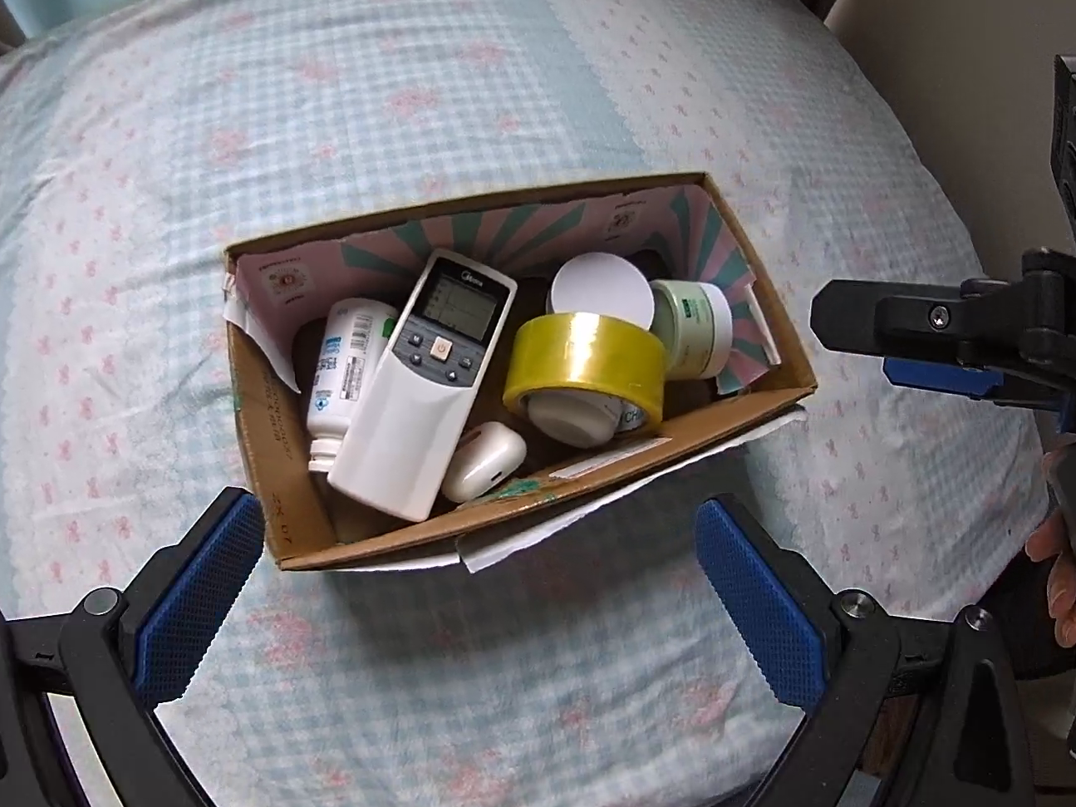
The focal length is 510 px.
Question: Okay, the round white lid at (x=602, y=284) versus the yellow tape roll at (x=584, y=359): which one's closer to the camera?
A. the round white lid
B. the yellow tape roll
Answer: B

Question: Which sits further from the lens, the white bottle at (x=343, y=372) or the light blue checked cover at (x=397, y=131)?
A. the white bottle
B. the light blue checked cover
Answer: B

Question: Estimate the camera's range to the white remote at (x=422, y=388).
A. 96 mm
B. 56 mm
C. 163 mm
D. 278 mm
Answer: D

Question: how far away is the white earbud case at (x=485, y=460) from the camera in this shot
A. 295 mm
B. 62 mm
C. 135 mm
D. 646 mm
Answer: A

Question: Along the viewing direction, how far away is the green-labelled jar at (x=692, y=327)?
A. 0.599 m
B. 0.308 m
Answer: B

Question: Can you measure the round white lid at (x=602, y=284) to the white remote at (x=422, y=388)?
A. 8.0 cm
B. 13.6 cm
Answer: B

